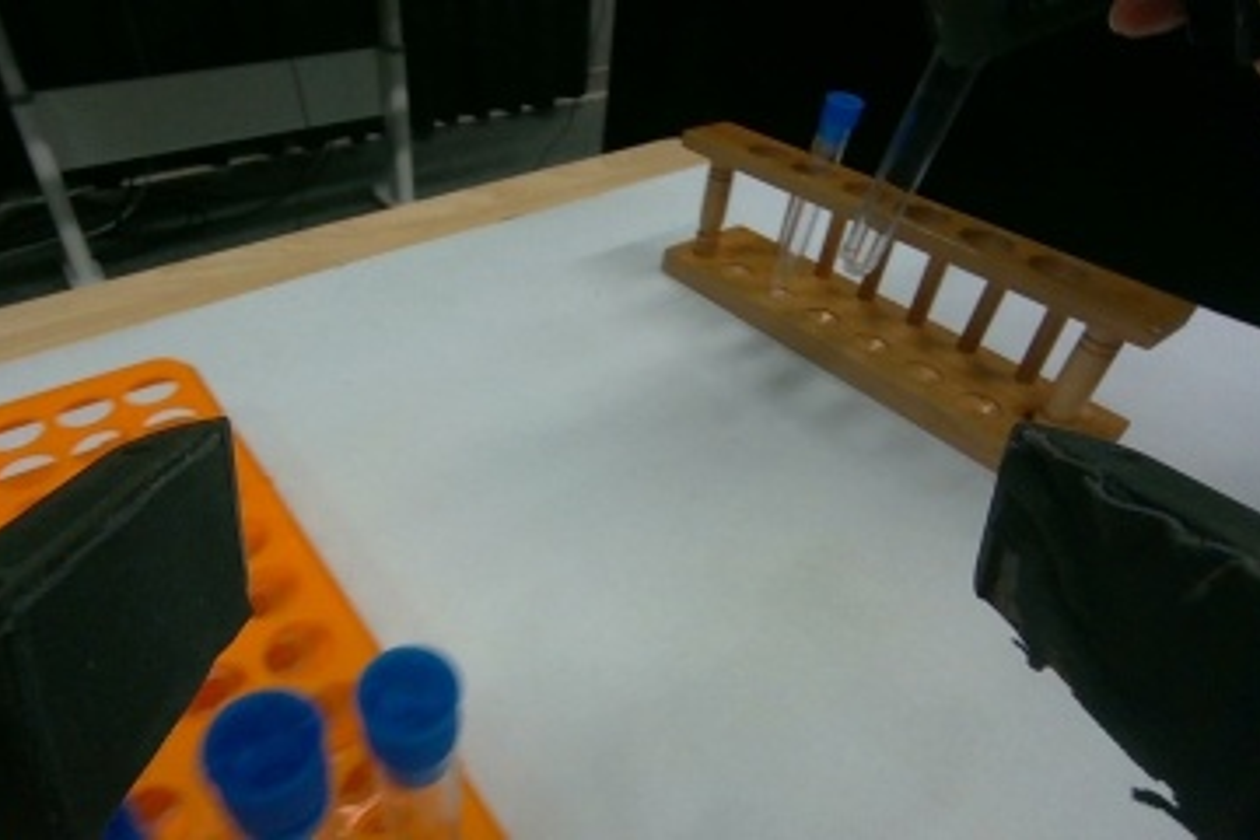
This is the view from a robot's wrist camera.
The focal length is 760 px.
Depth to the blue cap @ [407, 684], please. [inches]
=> 4.7in.
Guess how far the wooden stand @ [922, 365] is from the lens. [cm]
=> 37.4cm.
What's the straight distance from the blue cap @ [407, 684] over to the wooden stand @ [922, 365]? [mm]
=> 338mm.
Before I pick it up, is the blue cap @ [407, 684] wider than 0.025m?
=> No.
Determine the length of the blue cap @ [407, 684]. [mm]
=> 21mm.
